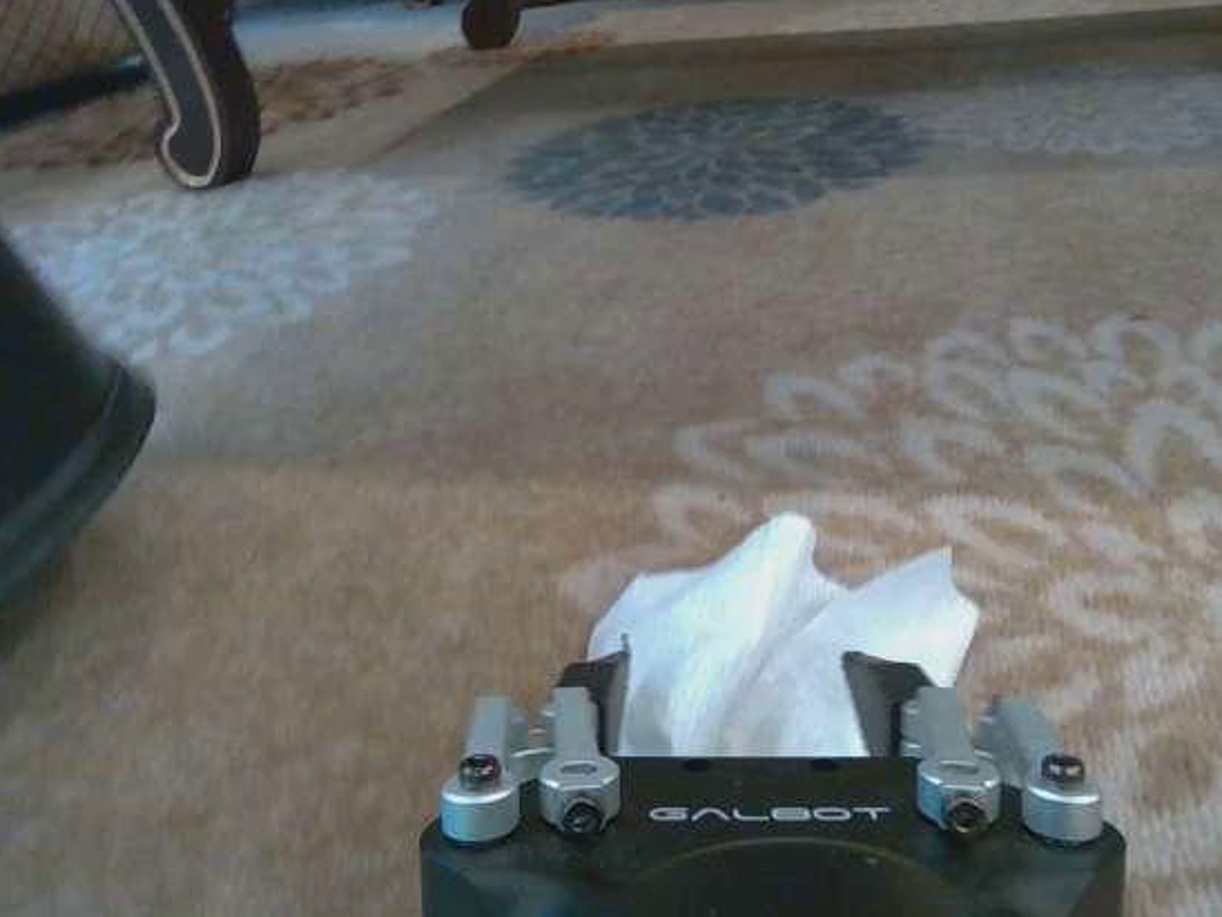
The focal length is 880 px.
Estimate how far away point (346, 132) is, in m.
0.978
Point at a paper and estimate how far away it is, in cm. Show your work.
Location: (739, 641)
Endpoints: (592, 634), (971, 634)
Size in pixels = 971 - 592 = 379 px
Real size ≈ 12.2 cm
Distance = focal length · real size / size in pixels = 880 · 12.2 / 379 = 28.3 cm
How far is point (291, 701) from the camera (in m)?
0.287
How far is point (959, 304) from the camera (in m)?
0.481
